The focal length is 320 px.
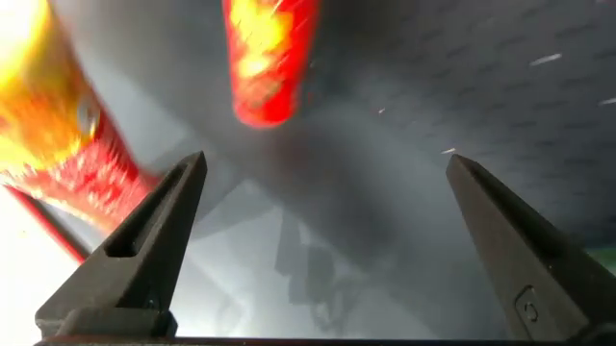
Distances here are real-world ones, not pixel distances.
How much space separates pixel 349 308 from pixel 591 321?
233 millimetres

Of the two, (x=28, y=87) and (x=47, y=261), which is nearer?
(x=28, y=87)

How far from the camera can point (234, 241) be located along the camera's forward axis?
28.9cm

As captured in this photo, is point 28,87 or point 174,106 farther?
point 174,106

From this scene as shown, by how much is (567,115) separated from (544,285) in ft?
0.784

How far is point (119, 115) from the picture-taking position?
33.7cm

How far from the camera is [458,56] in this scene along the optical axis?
264mm

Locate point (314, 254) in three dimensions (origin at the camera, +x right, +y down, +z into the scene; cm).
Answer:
(0.8, 7.6, 29.2)

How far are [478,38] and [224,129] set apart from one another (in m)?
0.252

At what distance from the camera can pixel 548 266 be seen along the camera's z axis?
2.84 inches

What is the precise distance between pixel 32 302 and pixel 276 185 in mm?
238

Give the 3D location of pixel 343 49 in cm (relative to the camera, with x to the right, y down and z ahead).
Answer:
(3.9, -13.0, 33.0)

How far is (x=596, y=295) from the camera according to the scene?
0.215 feet

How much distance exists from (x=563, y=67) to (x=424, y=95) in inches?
4.36

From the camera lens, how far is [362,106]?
371mm

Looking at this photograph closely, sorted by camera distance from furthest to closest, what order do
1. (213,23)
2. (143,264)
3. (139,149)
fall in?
(213,23)
(139,149)
(143,264)

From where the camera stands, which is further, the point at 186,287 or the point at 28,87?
the point at 186,287

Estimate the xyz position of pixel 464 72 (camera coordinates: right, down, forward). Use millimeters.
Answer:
(138, -88, 271)

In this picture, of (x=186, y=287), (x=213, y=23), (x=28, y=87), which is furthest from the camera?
(x=213, y=23)

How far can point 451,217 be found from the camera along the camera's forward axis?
323 mm

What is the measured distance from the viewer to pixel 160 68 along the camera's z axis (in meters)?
0.375

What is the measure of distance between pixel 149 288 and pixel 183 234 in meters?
0.025

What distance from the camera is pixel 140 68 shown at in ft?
1.218
